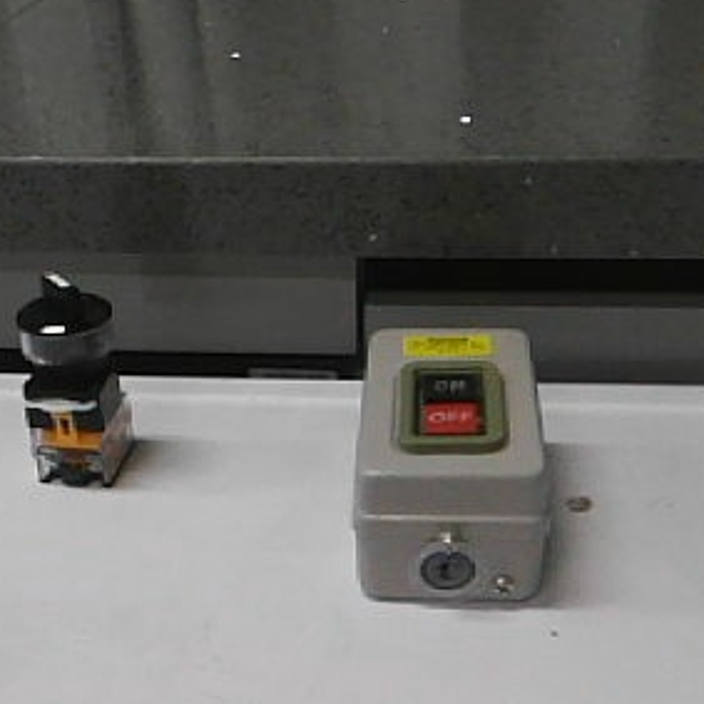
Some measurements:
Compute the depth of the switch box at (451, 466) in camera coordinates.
Roughly 36.3 centimeters from the viewpoint.
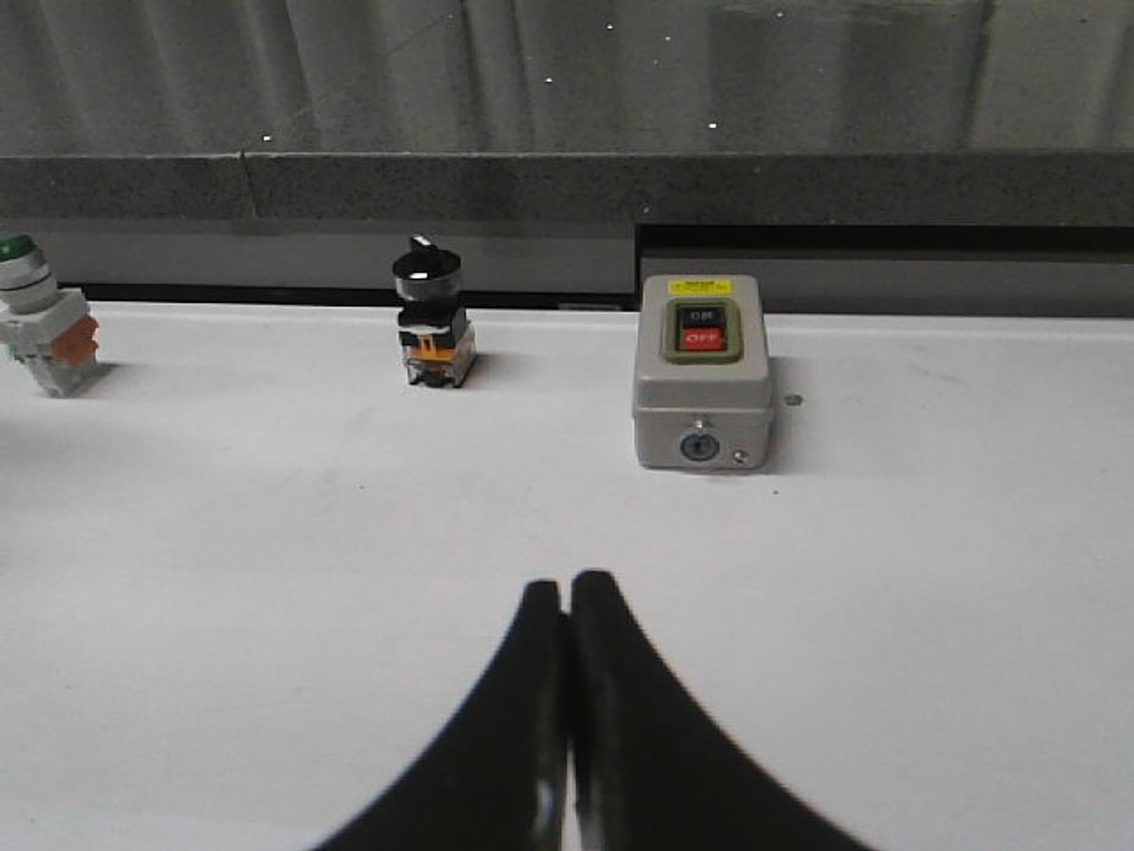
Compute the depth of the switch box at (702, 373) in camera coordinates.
Roughly 36.2 centimeters from the viewpoint.
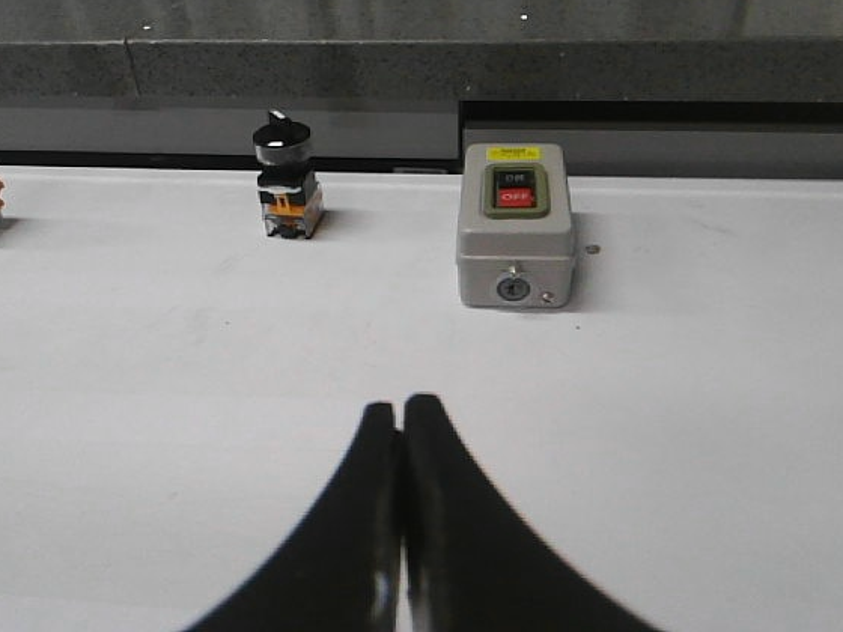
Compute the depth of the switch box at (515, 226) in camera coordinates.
Roughly 36.4 centimeters from the viewpoint.
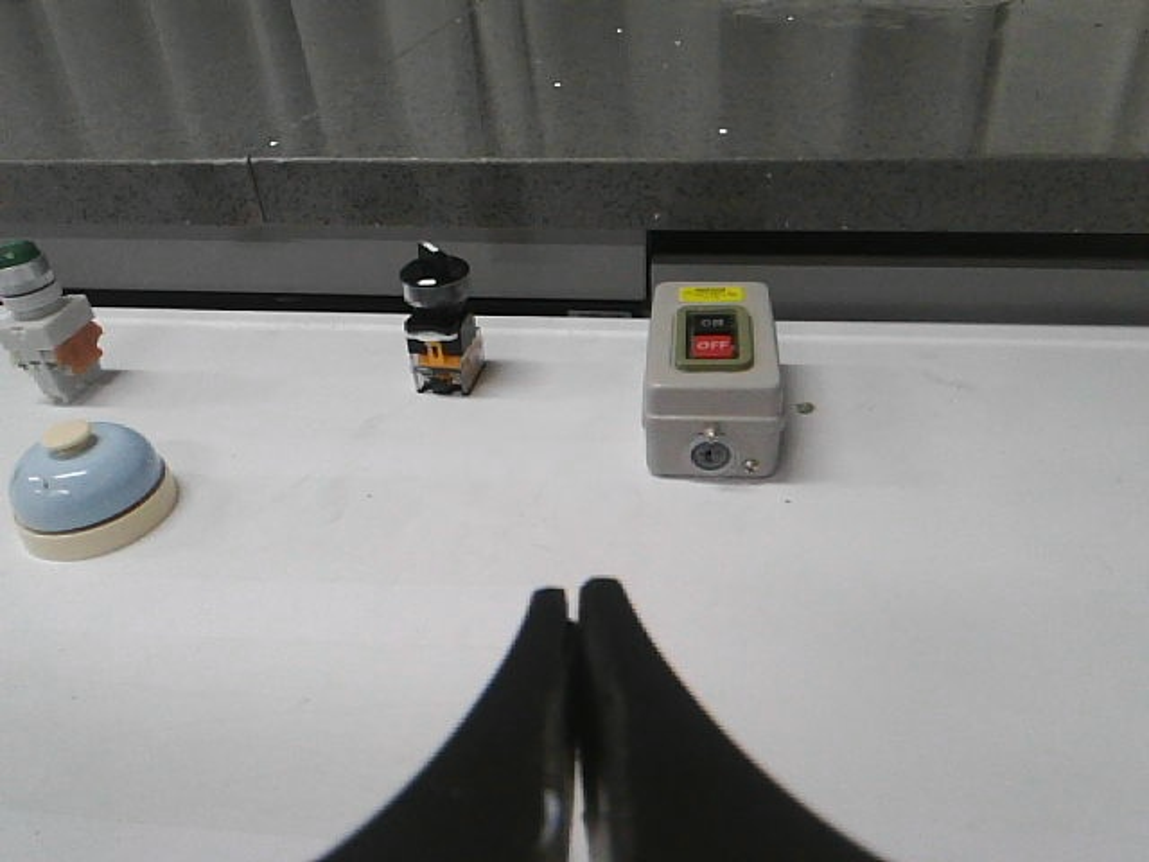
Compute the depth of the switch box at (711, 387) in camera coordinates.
Roughly 36.2 centimeters from the viewpoint.
